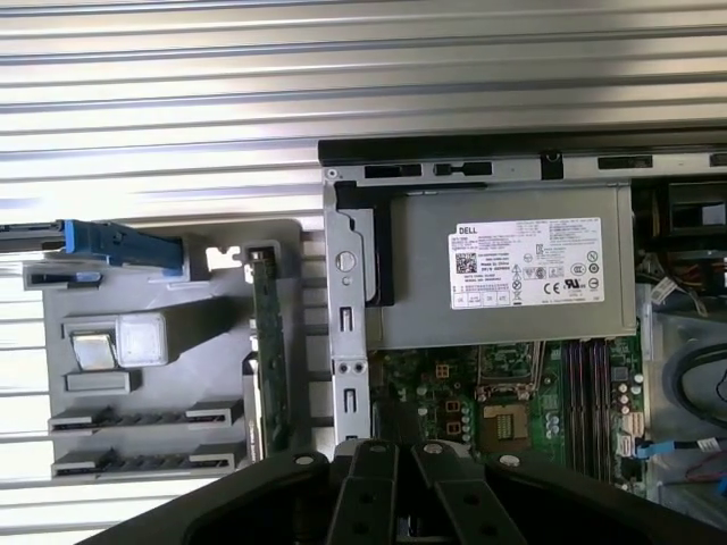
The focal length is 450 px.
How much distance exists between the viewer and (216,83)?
0.376 metres

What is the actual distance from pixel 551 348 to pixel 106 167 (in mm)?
402

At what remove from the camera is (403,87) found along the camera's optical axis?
375 mm

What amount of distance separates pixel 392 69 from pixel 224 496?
1.192ft

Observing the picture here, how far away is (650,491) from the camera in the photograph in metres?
0.384

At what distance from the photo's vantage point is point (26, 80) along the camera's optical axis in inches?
14.79

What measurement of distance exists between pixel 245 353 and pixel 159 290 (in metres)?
0.089

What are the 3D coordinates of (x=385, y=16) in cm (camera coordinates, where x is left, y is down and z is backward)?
(-1.8, -21.9, -37.4)

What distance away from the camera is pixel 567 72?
374 mm

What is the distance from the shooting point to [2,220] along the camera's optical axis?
1.234 ft

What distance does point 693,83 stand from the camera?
14.71 inches

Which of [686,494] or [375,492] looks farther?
[686,494]

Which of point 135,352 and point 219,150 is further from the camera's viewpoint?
point 219,150

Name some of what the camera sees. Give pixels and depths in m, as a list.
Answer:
- grey power supply (511,267): 0.225 m
- narrow green circuit board (269,342): 0.321 m

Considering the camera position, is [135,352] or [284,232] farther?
[284,232]

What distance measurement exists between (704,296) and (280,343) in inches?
13.09

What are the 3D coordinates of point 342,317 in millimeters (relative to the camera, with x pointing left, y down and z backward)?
(10, 19, -209)

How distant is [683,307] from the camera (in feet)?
1.154
